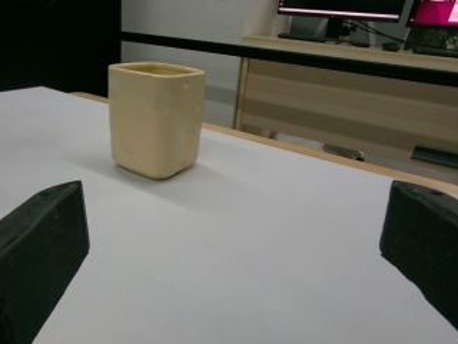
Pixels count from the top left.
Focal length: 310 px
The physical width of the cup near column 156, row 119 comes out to 9.9 cm.
